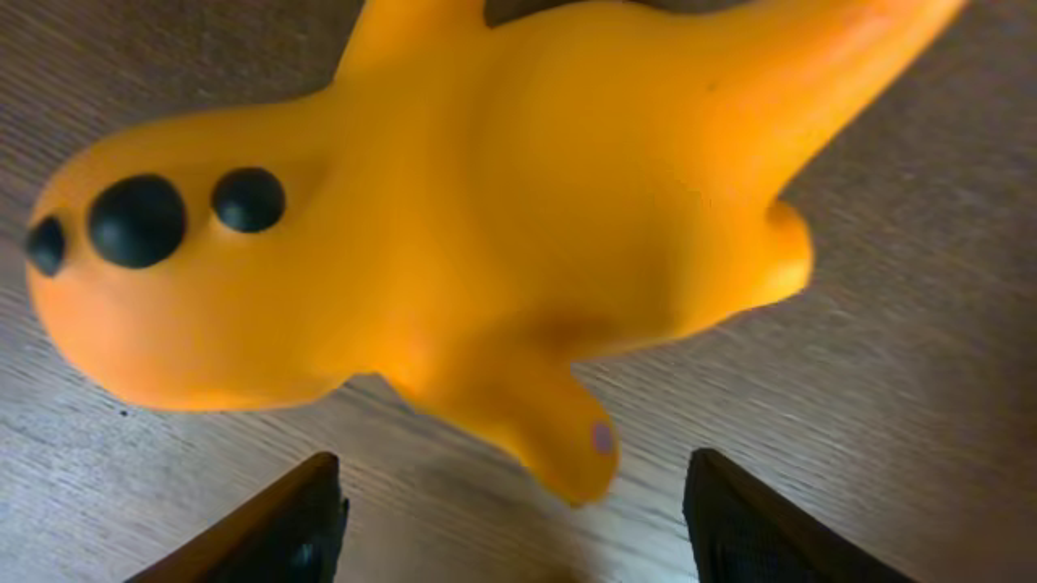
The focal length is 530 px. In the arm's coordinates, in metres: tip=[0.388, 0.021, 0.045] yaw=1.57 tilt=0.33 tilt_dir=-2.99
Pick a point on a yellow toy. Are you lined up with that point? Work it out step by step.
Yellow toy: pixel (473, 221)
Where the gripper would land: (527, 387)
Error right in the picture ≈ -0.007 m
Error up in the picture ≈ 0.046 m
Picture right, in the arm's axes = (cos(yaw), sin(yaw)) = (cos(1.57), sin(1.57)) = (0.001, 1.000)
Picture up, in the arm's axes = (-sin(yaw), cos(yaw)) = (-1.000, 0.001)
Move = error right × picture right + error up × picture up = -0.007 × (0.001, 1.000) + 0.046 × (-1.000, 0.001) = (-0.046, -0.007) m
Target = tip + move = (0.388, 0.021) + (-0.046, -0.007) = (0.342, 0.014) m
Distance to move = √((-0.046)² + (-0.007)²) = 0.047 m
Lined up (within 0.02 m)? 0.047 ≥ 0.02, so no
